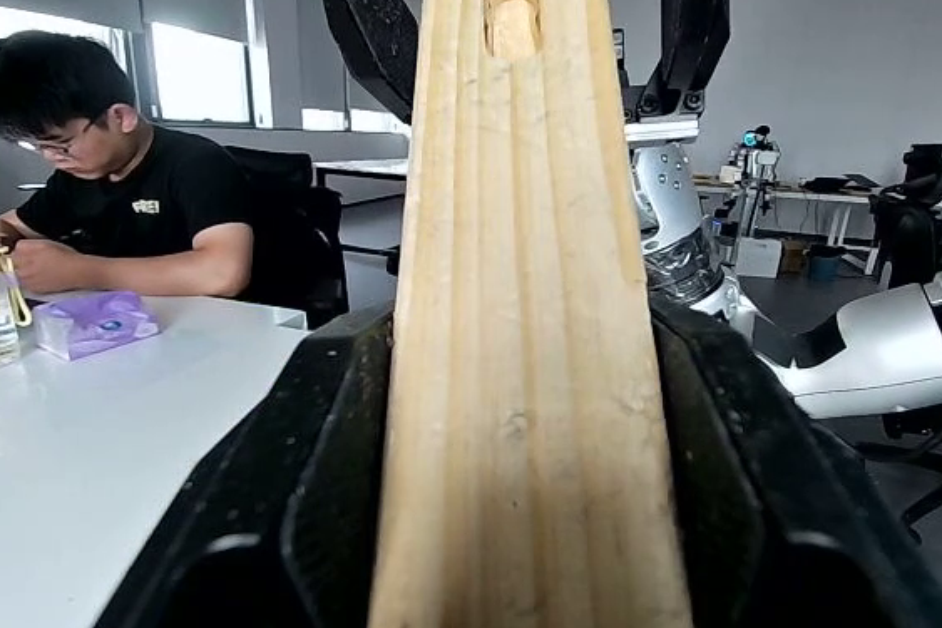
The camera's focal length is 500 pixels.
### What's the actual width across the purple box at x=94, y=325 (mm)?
86 millimeters.

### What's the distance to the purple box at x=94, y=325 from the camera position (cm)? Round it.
71 centimeters.

